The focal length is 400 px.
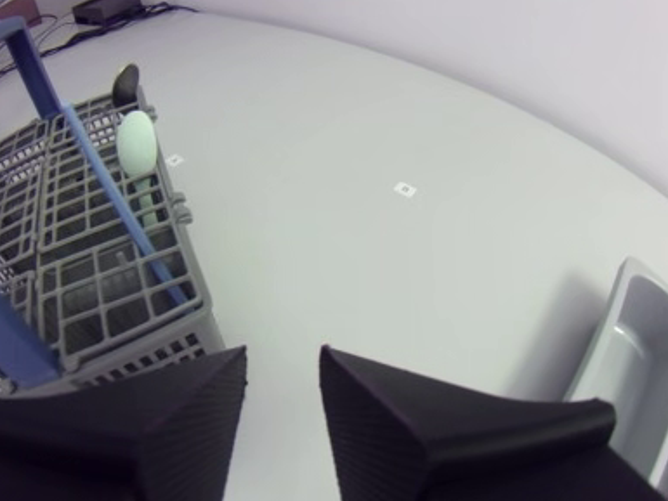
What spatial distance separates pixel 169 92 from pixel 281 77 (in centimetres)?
15.9

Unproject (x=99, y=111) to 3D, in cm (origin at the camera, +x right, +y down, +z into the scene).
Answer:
(-15.7, -9.6, 22.2)

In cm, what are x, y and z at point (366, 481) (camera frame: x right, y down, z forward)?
(0.7, 4.2, 6.4)

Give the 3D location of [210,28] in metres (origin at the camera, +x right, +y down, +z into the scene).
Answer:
(-0.229, -0.436, 0.656)

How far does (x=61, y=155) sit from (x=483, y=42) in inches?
20.39

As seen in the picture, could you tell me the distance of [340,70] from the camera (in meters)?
0.519

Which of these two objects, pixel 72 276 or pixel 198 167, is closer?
pixel 72 276

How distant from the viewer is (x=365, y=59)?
546 millimetres

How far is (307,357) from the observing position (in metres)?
0.253

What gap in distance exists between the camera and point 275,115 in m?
0.438

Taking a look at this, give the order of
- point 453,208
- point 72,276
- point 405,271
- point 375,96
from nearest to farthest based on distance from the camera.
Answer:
point 72,276 → point 405,271 → point 453,208 → point 375,96

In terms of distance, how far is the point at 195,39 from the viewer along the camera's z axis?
0.624 meters

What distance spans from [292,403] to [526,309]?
190mm

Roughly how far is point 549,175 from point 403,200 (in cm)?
18.6

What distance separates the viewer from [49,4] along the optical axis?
1.231 m

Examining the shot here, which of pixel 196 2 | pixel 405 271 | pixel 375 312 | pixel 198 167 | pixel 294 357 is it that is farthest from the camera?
pixel 196 2

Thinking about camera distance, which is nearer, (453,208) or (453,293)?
(453,293)

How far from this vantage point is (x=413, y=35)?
0.525 m

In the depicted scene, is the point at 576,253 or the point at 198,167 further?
the point at 198,167

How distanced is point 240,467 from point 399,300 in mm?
159

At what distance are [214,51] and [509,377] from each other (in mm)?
619

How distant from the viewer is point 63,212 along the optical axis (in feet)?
0.540

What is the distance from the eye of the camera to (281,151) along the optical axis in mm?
392
